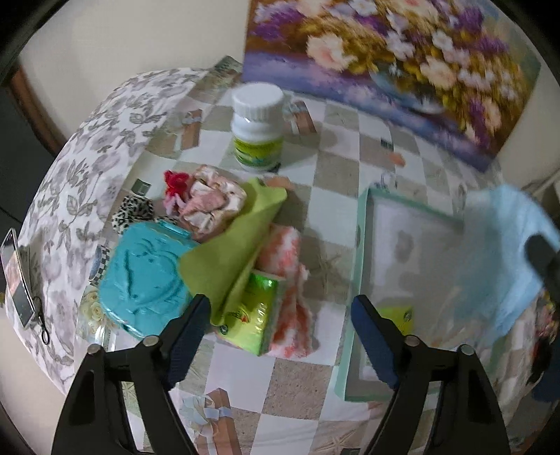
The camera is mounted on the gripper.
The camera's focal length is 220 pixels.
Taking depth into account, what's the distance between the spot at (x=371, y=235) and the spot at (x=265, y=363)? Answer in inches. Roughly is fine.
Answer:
7
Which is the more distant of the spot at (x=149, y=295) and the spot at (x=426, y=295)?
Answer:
spot at (x=426, y=295)
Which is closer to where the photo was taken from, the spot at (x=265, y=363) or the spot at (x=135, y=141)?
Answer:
spot at (x=265, y=363)
